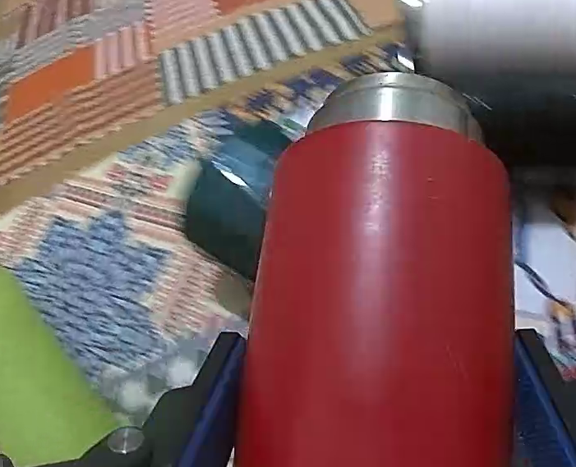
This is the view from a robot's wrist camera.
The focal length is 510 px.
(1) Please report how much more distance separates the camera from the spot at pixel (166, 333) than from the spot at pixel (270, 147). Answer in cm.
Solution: 4.1 cm
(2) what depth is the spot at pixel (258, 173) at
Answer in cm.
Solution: 21.3 cm
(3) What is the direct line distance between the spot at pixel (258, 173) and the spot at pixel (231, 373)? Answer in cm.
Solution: 12.0 cm
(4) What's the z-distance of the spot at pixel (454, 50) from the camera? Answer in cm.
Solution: 24.2 cm
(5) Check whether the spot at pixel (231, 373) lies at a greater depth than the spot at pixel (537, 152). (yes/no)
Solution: no
